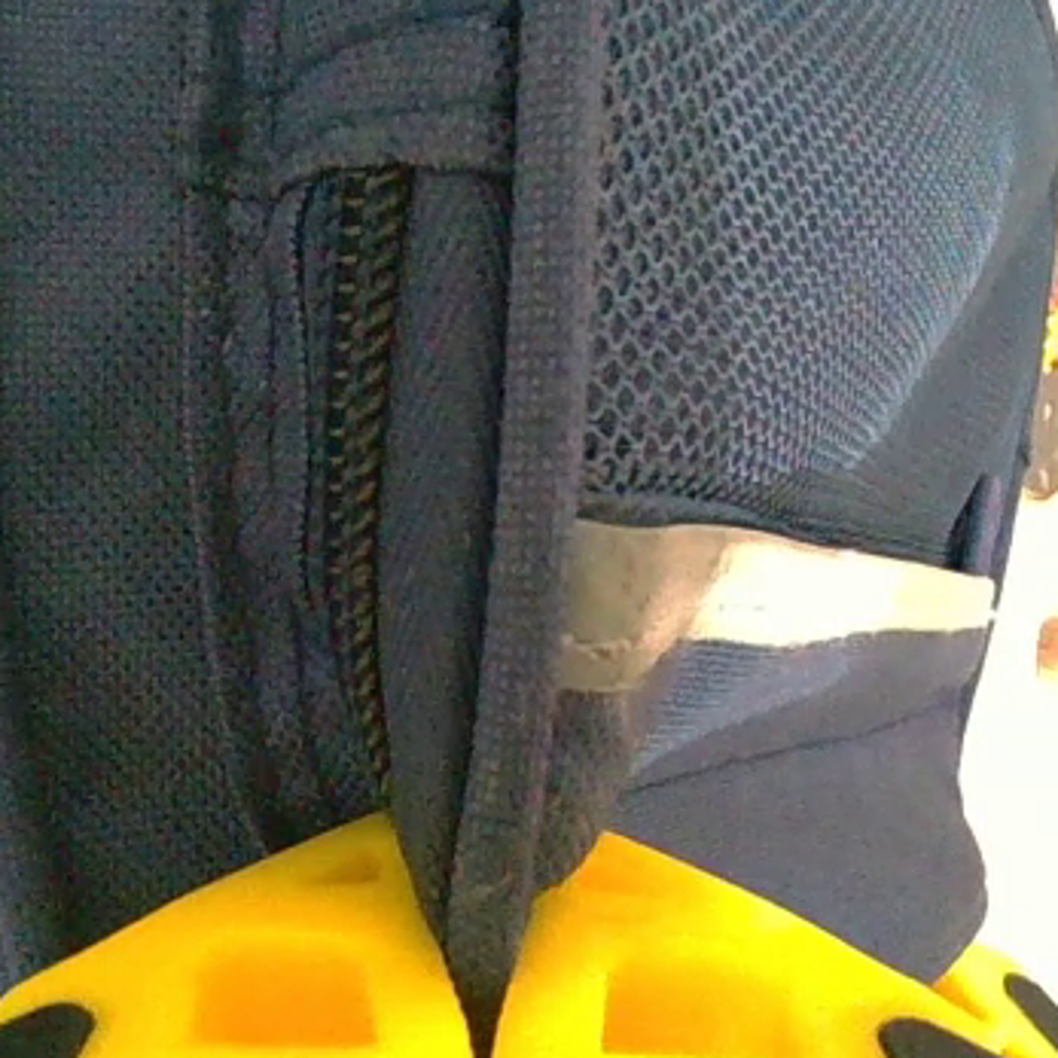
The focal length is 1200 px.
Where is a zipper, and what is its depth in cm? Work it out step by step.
Pixel: (370, 196)
Edge pixels: (353, 720), (371, 168)
Size in pixels = sqrt((371 - 353)**2 + (720 - 168)**2) = 552 px
True size ~ 3.4 cm
Distance from the camera = focal length * true size / size in pixels = 1200 * 3.4 / 552 = 7.4 cm
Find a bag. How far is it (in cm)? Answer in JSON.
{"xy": [214, 321], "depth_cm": 8.1}
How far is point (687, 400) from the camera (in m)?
0.076
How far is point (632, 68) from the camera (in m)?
0.069
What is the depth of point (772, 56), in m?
0.082
